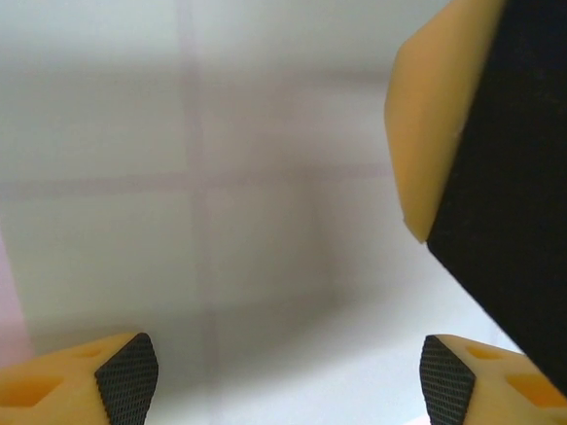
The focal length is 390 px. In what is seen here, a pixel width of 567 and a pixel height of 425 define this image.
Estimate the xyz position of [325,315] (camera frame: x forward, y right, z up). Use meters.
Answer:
(0.111, 0.012, -0.030)

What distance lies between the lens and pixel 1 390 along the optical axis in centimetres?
6.6

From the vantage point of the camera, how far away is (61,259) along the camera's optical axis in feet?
0.277

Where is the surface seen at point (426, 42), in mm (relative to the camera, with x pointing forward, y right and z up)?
(62, 23, 28)

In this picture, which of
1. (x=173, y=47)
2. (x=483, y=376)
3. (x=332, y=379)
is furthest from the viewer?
(x=332, y=379)

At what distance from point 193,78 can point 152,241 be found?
1.59 inches

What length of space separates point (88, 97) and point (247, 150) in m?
0.038

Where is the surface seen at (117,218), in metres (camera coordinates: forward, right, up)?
(0.088, -0.038, -0.001)

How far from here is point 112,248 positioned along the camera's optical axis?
0.088 meters

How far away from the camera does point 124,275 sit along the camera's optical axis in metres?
0.090

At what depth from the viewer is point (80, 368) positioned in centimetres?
7.1

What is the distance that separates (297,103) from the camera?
102 millimetres

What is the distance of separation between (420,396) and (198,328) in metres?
0.079

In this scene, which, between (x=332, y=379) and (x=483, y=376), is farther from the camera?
(x=332, y=379)

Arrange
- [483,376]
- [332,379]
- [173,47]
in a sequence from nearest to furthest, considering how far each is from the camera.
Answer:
1. [483,376]
2. [173,47]
3. [332,379]

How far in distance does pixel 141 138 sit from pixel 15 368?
0.173ft

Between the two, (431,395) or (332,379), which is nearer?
(431,395)

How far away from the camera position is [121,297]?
0.090 m

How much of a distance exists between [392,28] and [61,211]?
10.1 centimetres

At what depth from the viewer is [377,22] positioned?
0.359ft

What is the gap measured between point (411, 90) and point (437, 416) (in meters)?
0.070

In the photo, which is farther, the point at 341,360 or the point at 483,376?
the point at 341,360

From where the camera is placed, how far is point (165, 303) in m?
0.094
